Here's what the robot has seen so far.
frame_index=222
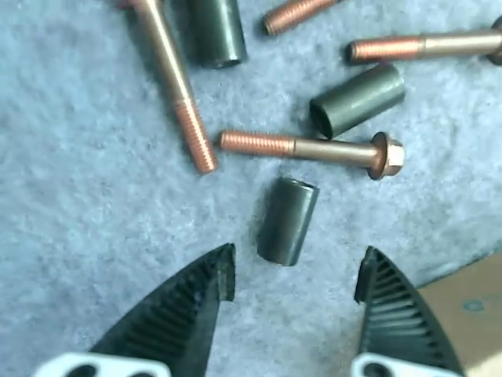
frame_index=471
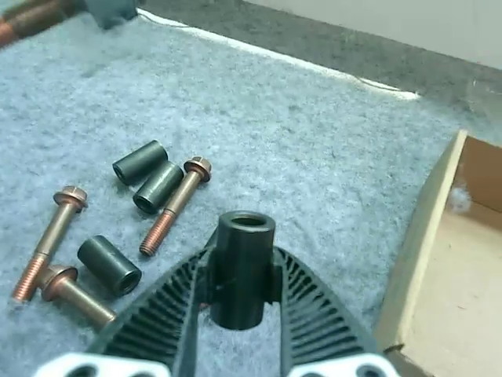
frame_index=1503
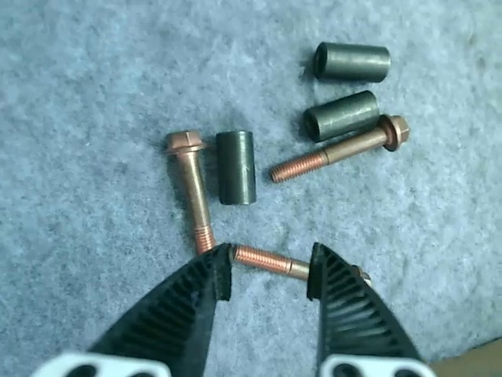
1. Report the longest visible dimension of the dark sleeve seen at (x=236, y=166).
around 3.4 cm
